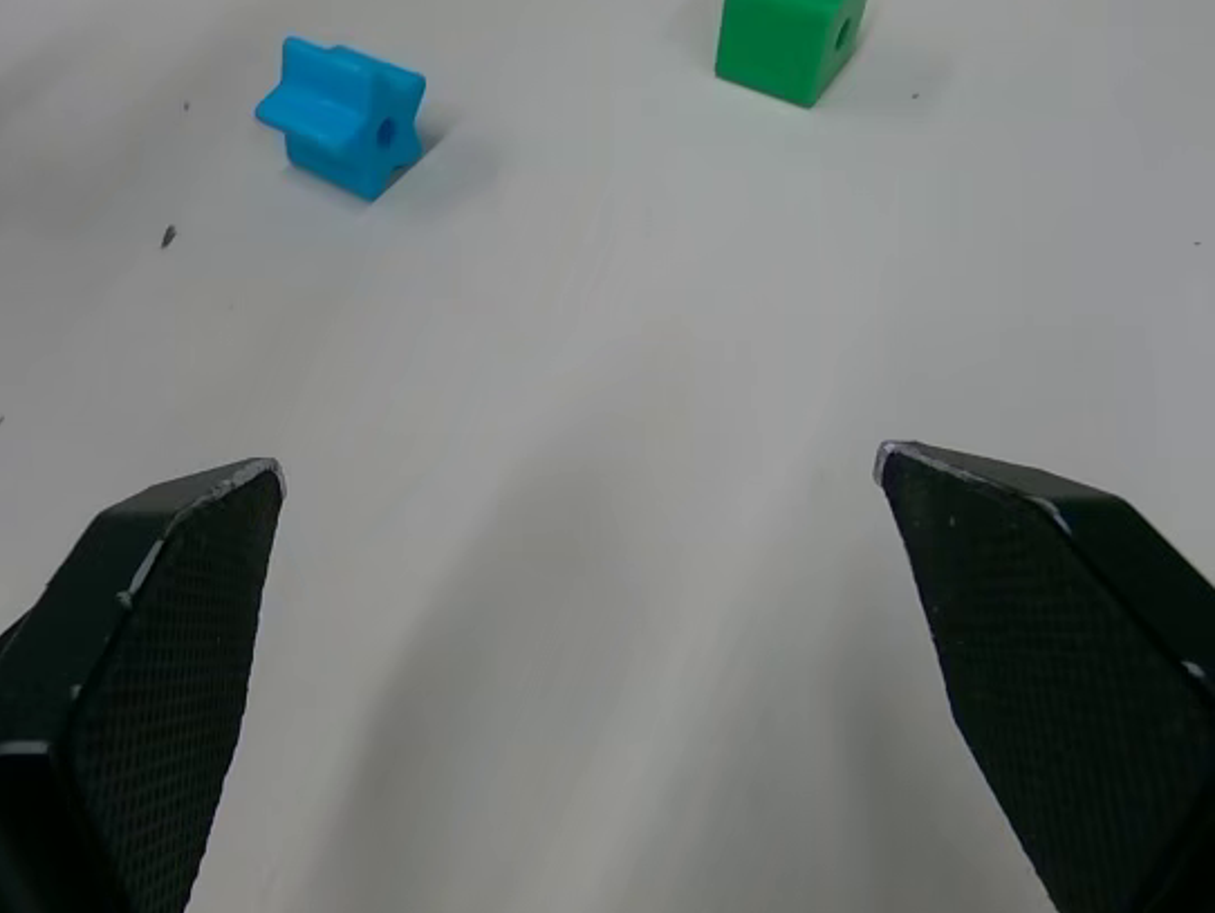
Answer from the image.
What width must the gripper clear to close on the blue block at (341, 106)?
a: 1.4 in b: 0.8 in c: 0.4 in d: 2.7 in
a: 1.4 in
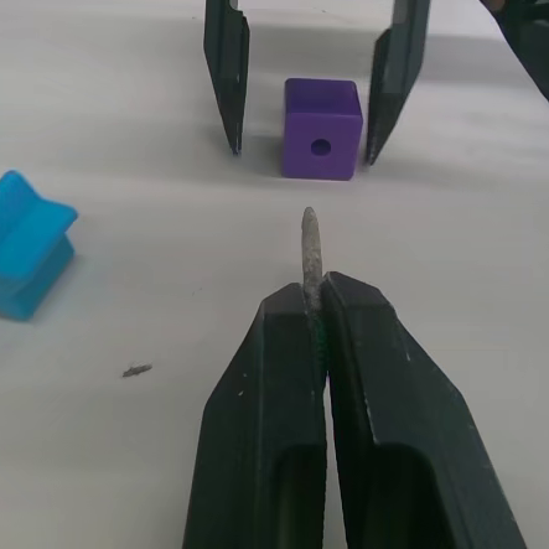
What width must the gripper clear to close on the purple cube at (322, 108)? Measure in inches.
1.1 in
